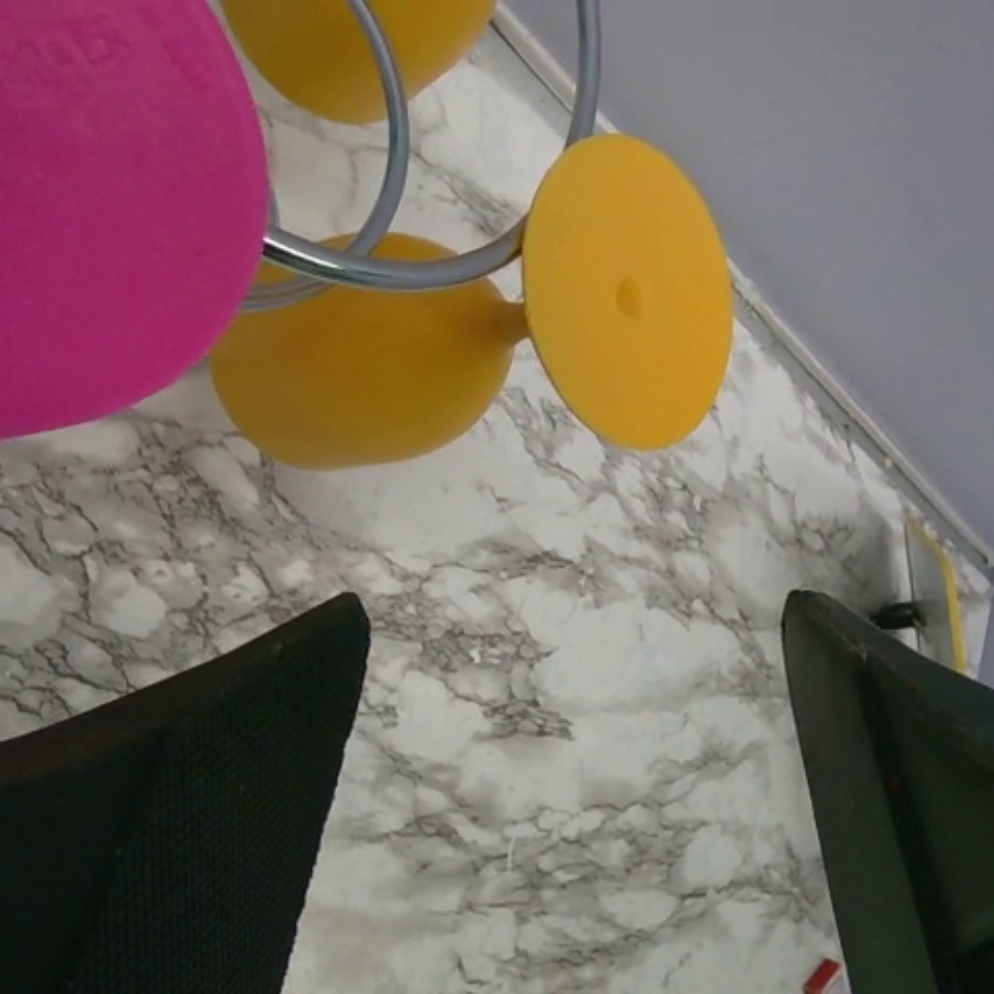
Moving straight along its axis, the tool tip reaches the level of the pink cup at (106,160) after 2cm.
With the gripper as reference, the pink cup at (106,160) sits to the left.
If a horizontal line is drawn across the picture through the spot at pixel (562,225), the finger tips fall below it.
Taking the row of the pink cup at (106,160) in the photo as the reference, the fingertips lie below it.
